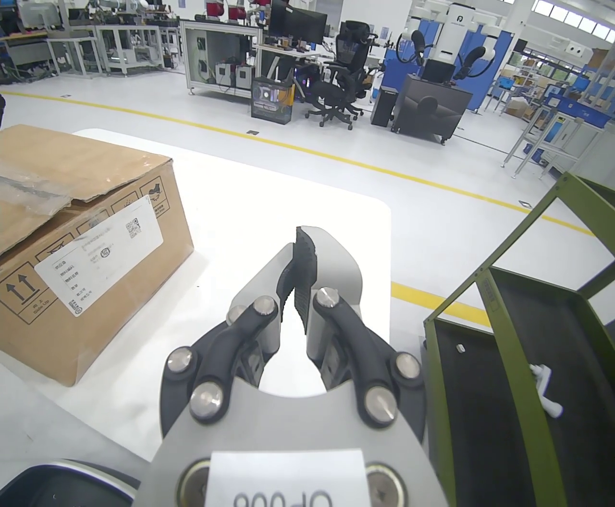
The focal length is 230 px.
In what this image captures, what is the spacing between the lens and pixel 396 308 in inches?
48.32

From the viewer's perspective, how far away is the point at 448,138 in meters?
3.13

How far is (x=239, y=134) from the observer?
2.43m

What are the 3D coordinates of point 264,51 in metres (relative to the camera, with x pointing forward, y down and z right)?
(2.791, -2.470, -0.419)

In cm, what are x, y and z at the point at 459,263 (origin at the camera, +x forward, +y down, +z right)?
(153.9, 11.6, 110.6)

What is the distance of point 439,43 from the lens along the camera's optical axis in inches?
110.91

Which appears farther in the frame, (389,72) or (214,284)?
(389,72)

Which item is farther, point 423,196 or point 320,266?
point 423,196

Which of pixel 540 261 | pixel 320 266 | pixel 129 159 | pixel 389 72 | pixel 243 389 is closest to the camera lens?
pixel 243 389

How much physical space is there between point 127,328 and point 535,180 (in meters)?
4.38

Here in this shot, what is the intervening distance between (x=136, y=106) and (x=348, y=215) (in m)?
3.40

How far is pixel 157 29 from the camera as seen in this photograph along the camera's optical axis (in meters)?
3.80

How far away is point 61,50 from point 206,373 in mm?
5908

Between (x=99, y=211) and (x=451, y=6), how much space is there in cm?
435.6

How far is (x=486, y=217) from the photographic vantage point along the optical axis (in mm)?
2000

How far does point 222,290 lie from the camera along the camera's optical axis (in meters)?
0.35

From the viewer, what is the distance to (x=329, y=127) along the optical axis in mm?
2981

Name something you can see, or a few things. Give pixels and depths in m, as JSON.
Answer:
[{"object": "box", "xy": [72, 249], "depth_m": 0.204}]
